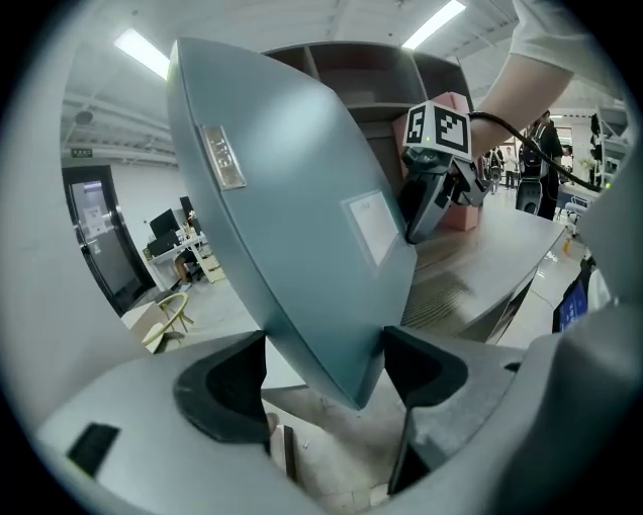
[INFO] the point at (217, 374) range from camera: 0.037 metres.
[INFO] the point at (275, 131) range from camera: 0.059 metres.
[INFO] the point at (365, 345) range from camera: 0.073 metres.
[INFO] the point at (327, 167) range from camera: 0.082 metres.
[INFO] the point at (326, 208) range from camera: 0.074 metres.
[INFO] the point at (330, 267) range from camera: 0.068 metres.
